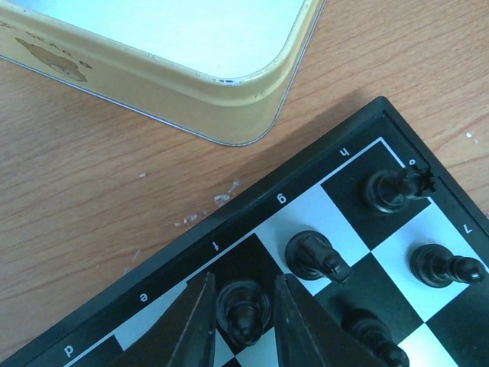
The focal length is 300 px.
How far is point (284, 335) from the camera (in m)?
0.077
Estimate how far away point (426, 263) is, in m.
0.107
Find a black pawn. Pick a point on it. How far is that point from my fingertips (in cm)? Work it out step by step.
Where the fingertips would meet: pixel (246, 293), depth ≈ 9.5 cm
Black pawn: pixel (433, 264), depth ≈ 10.5 cm
Forward = object depth - fingertip depth = 10.5 - 9.5 = 1.0 cm
Right of the fingertips ≈ 6.6 cm
Down from the fingertips ≈ -0.7 cm
Distance = sqrt(forward^2 + right^2 + down^2) = sqrt(1.0^2 + 6.6^2 + (-0.7)^2) = 6.7 cm
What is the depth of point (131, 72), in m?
0.094
